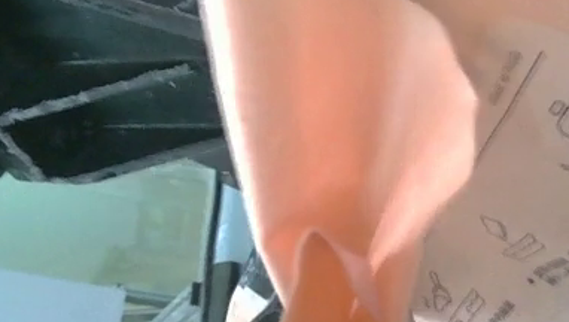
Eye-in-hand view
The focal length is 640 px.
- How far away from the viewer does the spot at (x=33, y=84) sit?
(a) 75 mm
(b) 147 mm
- b
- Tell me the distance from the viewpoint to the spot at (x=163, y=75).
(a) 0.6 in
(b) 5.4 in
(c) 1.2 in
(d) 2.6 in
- b
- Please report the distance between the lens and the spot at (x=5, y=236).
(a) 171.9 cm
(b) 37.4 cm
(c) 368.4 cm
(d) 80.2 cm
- a
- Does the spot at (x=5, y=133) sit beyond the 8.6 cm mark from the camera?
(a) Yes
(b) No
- a
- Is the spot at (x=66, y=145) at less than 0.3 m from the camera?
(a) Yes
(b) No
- a
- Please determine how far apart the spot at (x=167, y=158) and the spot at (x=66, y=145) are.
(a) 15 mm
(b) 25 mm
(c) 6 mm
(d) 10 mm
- b
